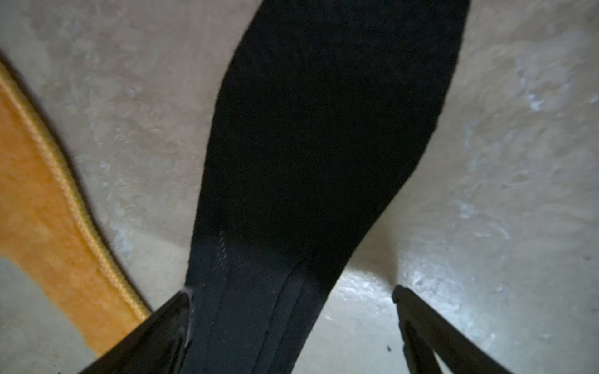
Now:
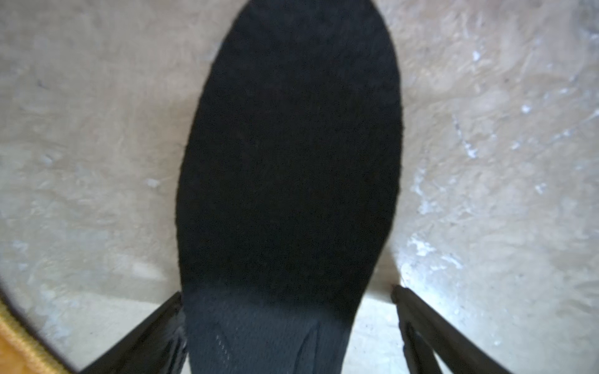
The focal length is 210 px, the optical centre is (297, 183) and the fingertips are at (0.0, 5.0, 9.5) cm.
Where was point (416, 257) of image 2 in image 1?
[457, 220]
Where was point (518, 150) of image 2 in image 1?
[596, 104]
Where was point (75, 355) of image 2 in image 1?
[135, 270]
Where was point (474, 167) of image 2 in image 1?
[538, 122]
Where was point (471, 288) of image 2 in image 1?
[520, 264]
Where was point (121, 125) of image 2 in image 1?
[190, 62]
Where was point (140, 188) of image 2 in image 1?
[199, 122]
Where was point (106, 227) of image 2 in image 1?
[169, 156]
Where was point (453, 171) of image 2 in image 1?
[510, 125]
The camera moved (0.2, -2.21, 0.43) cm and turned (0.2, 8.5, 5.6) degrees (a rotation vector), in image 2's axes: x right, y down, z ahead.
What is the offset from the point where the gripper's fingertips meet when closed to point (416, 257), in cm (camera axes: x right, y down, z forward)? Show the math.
Match in image 1: (457, 220)
Lens distortion: small
Without the rotation = (457, 220) rotated by (-0.2, -8.5, -5.6) degrees = (415, 204)
Parallax in y = 204 - 257 = -53 px
Pixels from centre = 204 - 183 = 21 px
Depth = (focal length * move down - pixels from centre * move ahead) / parallax = (210 * (-2.21) - 21 * 0.43) / (-53) = (-464.1 - 9.03) / (-53) = -473.13 / (-53) = 8.9 cm
Right of the camera = (x - centre x) * depth / focal length = (416 - 297) * 8.9 / 210 = 5.0 cm
Down from the camera = (y - centre y) * depth / focal length = (257 - 183) * 8.9 / 210 = 3.1 cm
From the fingertips = (right, down, depth) - fingertips = (5.0, 3.1, 8.9) - (0.0, 5.0, 9.5) = (5.0, -1.9, -0.6) cm
Between the fingers? no
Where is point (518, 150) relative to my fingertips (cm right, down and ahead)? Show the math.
Match in image 1: (596, 104)
Lens distortion: small
Without the rotation = (596, 104) rotated by (-0.2, -8.5, -5.6) degrees = (510, 95)
Parallax in y = 95 - 150 = -55 px
Pixels from centre = 95 - 183 = -88 px
Depth = (focal length * move down - pixels from centre * move ahead) / parallax = (210 * (-2.21) - (-88) * 0.43) / (-55) = (-464.1 - (-37.84)) / (-55) = -426.26 / (-55) = 7.8 cm
Right of the camera = (x - centre x) * depth / focal length = (518 - 297) * 7.8 / 210 = 8.2 cm
Down from the camera = (y - centre y) * depth / focal length = (150 - 183) * 7.8 / 210 = -1.2 cm
From the fingertips = (right, down, depth) - fingertips = (8.2, -1.2, 7.8) - (0.0, 5.0, 9.5) = (8.2, -6.2, -1.7) cm
Between the fingers? no
